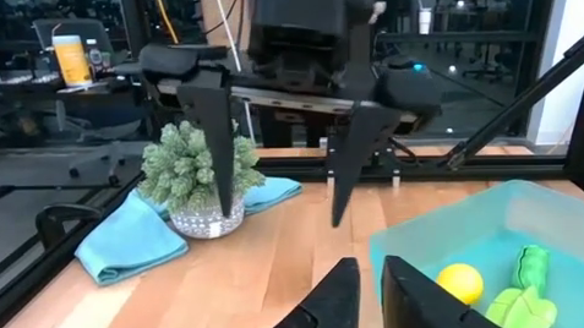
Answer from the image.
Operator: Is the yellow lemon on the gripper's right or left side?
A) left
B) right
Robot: B
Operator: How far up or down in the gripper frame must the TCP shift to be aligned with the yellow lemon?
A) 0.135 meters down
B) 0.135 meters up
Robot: A
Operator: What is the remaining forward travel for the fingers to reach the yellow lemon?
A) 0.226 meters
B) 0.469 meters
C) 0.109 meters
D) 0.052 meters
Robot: A
